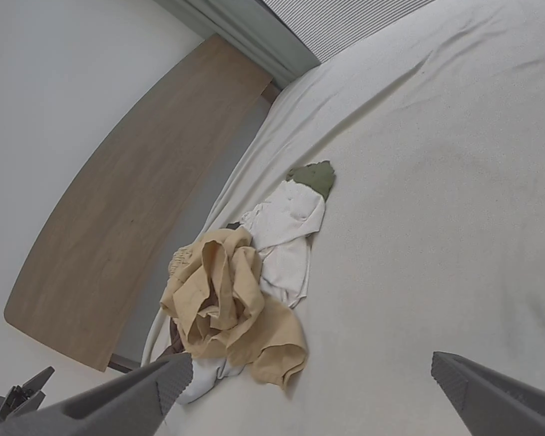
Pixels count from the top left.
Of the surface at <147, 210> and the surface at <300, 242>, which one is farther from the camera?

surface at <147, 210>

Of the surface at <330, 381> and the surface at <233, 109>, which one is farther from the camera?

surface at <233, 109>

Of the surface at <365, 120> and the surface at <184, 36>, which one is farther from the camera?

surface at <184, 36>

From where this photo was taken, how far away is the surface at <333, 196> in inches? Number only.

17.8

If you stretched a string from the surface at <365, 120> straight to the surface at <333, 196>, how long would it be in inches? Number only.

7.8

